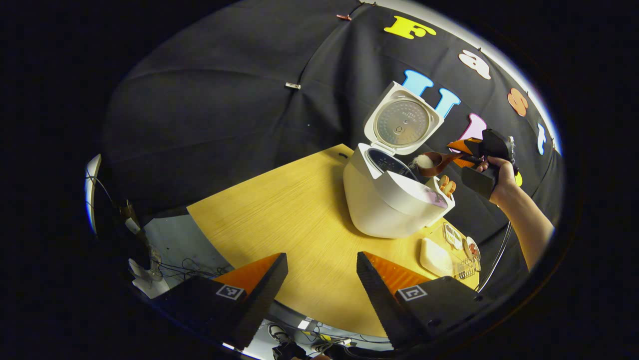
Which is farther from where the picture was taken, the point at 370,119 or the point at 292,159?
the point at 292,159

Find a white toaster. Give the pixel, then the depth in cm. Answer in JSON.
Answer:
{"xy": [440, 201], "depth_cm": 29.6}

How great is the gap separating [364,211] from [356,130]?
604 millimetres

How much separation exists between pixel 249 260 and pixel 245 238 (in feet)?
0.160

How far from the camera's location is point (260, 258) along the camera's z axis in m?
0.240

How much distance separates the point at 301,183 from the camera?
1.523ft

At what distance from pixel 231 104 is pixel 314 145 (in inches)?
21.77

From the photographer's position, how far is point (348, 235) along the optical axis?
37.4cm

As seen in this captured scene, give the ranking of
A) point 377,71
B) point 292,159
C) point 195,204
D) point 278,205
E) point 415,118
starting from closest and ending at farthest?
1. point 195,204
2. point 278,205
3. point 415,118
4. point 377,71
5. point 292,159

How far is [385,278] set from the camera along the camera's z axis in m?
0.093

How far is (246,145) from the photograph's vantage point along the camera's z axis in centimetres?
78.3

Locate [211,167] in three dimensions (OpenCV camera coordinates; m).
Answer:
(-0.557, -0.100, 0.672)

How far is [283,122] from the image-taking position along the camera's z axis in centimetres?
86.7

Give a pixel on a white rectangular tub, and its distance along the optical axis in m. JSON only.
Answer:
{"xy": [436, 255], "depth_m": 0.374}

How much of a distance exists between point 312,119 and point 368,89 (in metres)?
0.376

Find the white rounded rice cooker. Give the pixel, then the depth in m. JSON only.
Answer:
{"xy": [384, 205], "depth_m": 0.306}

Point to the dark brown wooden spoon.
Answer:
(437, 162)

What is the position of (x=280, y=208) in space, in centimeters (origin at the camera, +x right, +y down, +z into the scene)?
(-9.2, 6.3, 35.7)

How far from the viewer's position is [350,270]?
28.9 cm

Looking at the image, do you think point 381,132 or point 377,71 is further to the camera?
point 377,71

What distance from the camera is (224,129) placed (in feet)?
1.988
